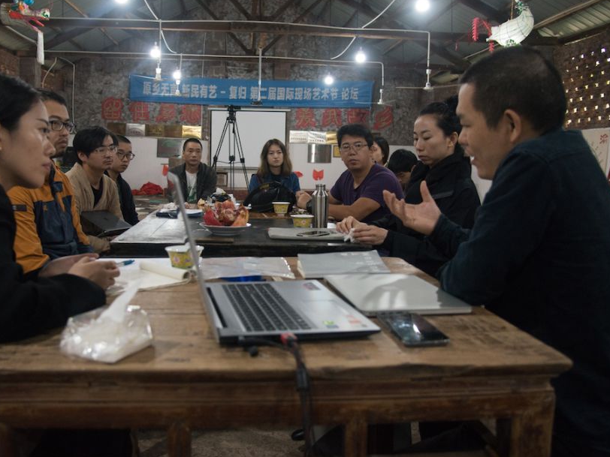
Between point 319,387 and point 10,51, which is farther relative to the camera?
point 10,51

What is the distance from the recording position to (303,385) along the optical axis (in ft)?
2.72

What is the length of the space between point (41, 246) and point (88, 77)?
10740mm

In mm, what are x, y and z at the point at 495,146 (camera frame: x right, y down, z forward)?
(466, -202, 1289)

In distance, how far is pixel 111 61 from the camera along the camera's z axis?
1141 centimetres

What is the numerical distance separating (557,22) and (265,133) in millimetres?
5740

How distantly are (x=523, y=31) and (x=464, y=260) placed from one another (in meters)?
4.75

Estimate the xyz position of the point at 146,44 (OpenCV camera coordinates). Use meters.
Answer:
(-3.57, -4.15, 11.21)

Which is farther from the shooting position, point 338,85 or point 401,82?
point 401,82

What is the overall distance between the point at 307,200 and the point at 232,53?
29.8 feet

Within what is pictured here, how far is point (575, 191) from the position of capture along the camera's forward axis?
111 cm

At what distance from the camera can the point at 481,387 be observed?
3.05 ft

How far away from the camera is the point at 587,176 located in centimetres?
113

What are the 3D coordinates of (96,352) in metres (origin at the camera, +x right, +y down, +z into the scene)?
(-0.36, 0.21, 0.85)

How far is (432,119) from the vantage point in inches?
92.1

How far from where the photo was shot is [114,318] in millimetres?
918

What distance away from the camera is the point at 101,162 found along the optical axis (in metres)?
3.13

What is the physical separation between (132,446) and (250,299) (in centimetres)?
83

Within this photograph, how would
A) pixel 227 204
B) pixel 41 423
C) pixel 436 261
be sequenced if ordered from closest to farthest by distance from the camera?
pixel 41 423 → pixel 436 261 → pixel 227 204

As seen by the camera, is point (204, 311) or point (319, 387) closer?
point (319, 387)

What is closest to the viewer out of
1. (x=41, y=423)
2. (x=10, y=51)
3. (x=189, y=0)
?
(x=41, y=423)

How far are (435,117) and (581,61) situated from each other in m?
7.40

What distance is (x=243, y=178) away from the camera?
11.9 meters
